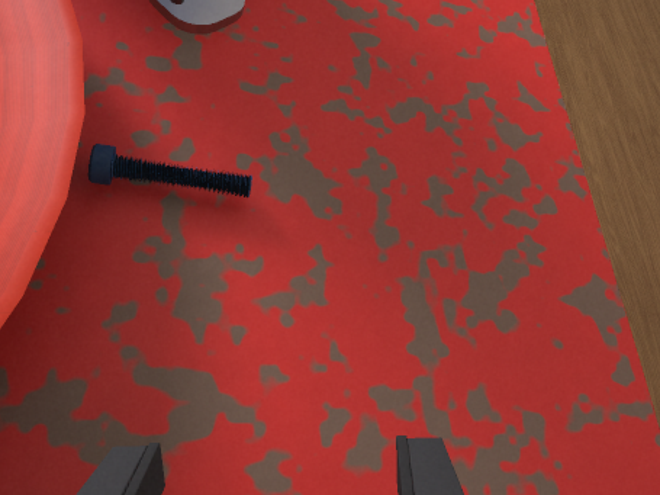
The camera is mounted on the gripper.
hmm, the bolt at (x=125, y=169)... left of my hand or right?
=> I'd say left.
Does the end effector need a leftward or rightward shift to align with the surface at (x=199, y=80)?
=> left
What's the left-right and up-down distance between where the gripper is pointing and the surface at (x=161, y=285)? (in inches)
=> Go 1.2 inches to the left and 0.4 inches up.
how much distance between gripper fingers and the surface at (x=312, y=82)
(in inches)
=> My estimate: 4.7 inches.
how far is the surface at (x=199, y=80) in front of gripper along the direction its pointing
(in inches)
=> 3.8 inches or so.
